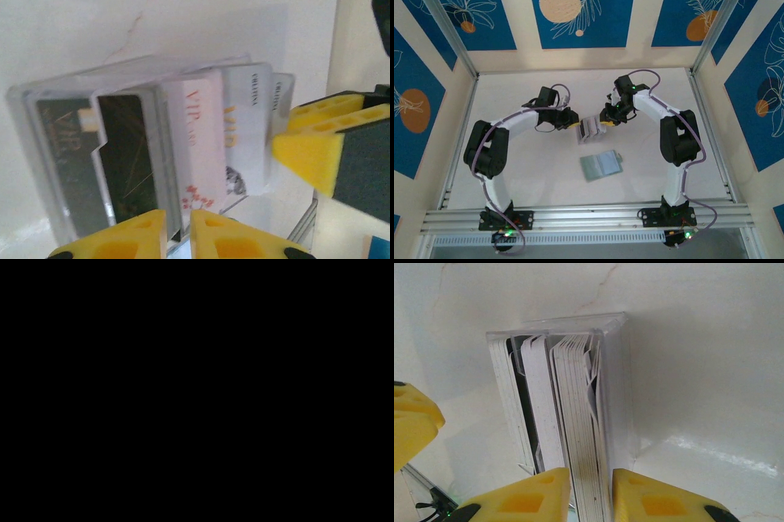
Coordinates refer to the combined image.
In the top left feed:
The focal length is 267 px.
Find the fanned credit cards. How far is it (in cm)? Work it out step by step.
Location: (194, 144)
Edges: (34, 175), (286, 116)
Apparent size = sqrt((286 - 34)^2 + (175 - 116)^2) = 259 px
True size ≈ 14.7 cm
Depth = focal length * true size / apparent size = 267 * 14.7 / 259 = 15.2 cm
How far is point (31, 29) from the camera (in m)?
0.128
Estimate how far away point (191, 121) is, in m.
0.143
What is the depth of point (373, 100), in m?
0.166
